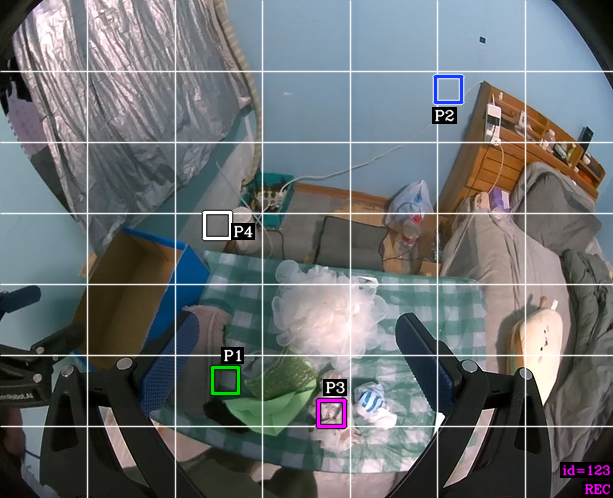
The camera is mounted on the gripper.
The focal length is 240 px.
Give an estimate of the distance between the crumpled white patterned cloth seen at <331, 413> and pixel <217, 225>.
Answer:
106 centimetres.
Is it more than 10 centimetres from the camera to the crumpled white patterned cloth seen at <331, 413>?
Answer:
Yes.
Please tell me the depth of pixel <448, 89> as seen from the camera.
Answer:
71 centimetres.
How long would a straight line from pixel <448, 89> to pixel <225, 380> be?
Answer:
129 centimetres.
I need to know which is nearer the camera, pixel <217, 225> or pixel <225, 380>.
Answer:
Pixel <225, 380>.
